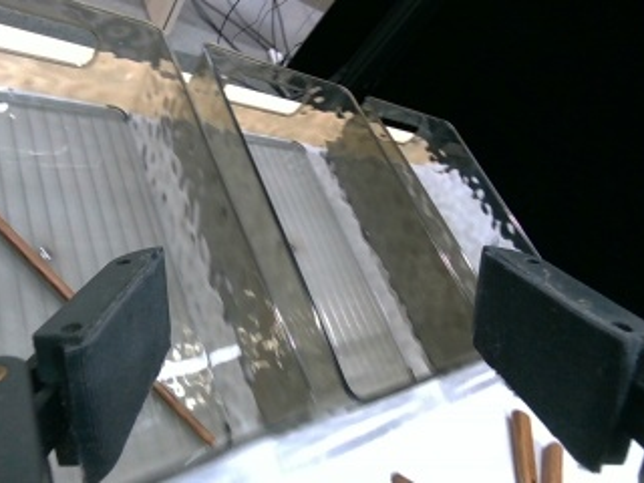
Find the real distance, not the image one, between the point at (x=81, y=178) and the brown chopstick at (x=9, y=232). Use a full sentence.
A straight line from the point at (x=81, y=178) to the brown chopstick at (x=9, y=232) would be 0.066m long.
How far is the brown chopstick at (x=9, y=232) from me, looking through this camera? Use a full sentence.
From the look of it, the brown chopstick at (x=9, y=232) is 0.215m from the camera.
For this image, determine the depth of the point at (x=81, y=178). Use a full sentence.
Looking through the camera, the point at (x=81, y=178) is about 0.269m away.
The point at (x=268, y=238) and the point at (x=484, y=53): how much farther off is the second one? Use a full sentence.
The point at (x=484, y=53) is farther from the camera than the point at (x=268, y=238) by 1.018m.
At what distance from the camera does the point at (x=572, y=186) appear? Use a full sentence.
In this image, the depth of the point at (x=572, y=186) is roughly 1.135m.
